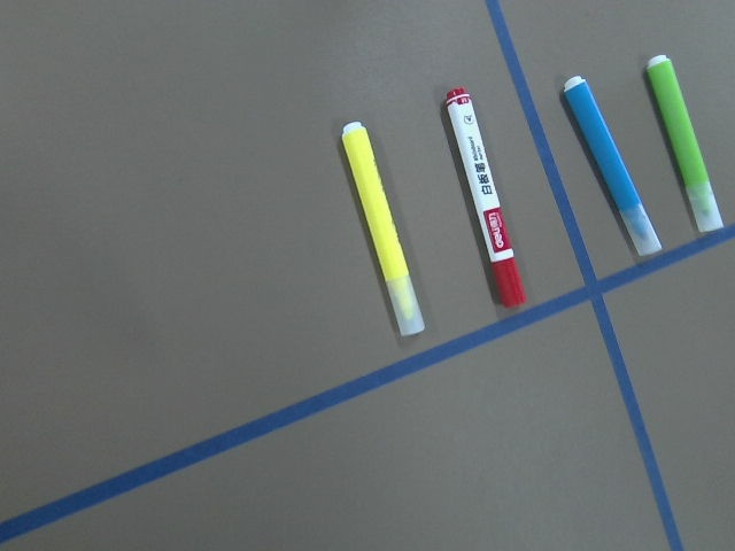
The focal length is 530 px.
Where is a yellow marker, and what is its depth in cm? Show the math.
Position in the image: (356, 140)
Opposite edges: (350, 122), (413, 332)
Apparent size = √((413 - 350)² + (332 - 122)²) = 219 px
Physical size ≈ 13.3 cm
Depth = focal length × physical size / apparent size = 530 × 13.3 / 219 = 32.2 cm
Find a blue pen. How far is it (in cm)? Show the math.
Position in the image: (578, 92)
Opposite edges: (571, 79), (651, 253)
Apparent size = √((651 - 571)² + (253 - 79)²) = 192 px
Physical size ≈ 13.2 cm
Depth = focal length × physical size / apparent size = 530 × 13.2 / 192 = 36.4 cm
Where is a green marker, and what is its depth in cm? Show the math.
Position in the image: (659, 69)
Opposite edges: (656, 56), (712, 230)
Apparent size = √((712 - 656)² + (230 - 56)²) = 183 px
Physical size ≈ 13.2 cm
Depth = focal length × physical size / apparent size = 530 × 13.2 / 183 = 38.2 cm
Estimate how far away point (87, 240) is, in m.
0.291
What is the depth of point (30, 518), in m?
0.277
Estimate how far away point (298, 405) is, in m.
0.315
